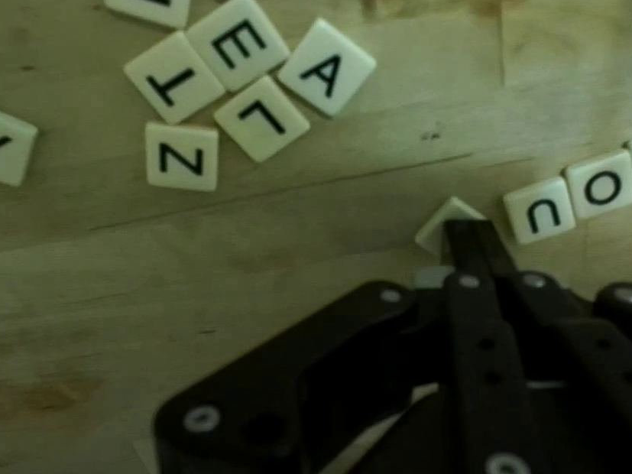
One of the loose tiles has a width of 1.9 centimetres.
